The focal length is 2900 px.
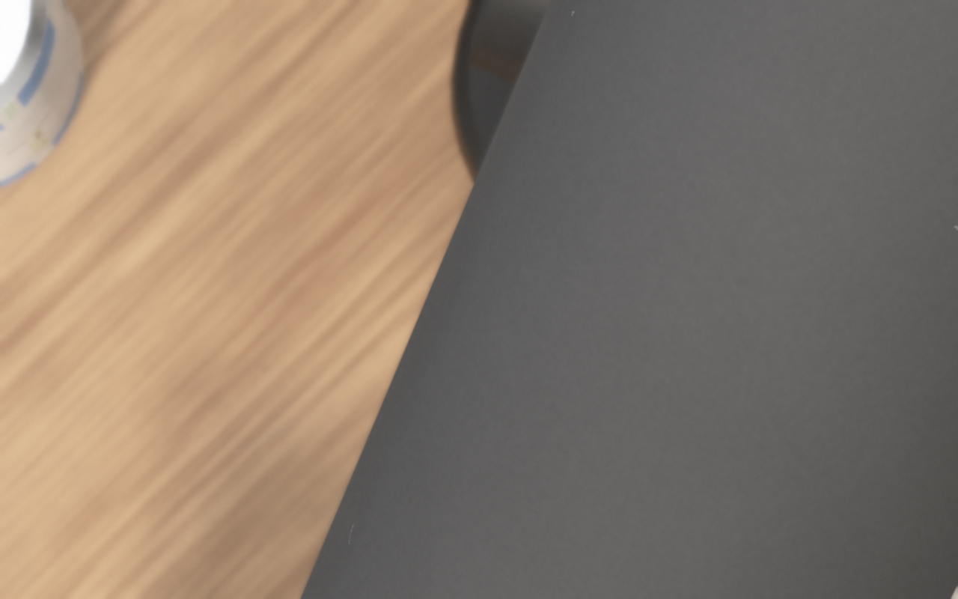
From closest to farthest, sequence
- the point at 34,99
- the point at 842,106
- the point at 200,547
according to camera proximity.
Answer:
the point at 842,106 → the point at 34,99 → the point at 200,547

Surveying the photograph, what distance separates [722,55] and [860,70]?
0.045 ft

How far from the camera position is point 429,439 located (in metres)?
0.30

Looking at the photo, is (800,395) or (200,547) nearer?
(800,395)

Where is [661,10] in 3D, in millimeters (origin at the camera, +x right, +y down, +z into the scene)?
(18, -28, 282)

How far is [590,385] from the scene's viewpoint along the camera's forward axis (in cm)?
28.9

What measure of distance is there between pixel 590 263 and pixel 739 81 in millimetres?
24

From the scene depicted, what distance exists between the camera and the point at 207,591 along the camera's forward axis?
82.5 centimetres

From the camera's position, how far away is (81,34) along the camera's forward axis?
0.84 m

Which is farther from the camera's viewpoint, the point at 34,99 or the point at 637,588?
the point at 34,99

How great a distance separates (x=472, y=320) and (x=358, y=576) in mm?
32

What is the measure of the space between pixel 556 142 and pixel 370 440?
0.156 feet

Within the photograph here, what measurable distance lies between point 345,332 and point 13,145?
0.11 meters

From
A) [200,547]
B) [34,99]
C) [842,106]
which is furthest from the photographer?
[200,547]

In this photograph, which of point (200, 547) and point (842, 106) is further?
point (200, 547)

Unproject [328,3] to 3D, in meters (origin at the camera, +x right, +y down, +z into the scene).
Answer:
(-0.044, -0.086, 0.840)

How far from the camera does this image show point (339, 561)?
31.8 cm

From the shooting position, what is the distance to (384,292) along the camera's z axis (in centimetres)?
83.4

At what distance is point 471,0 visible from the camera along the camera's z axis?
810 mm

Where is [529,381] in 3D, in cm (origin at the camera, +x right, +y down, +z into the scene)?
(0.5, 0.8, 29.2)

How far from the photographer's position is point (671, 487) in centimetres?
28.7

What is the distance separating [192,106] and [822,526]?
0.56m

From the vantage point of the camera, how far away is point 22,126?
0.76 meters
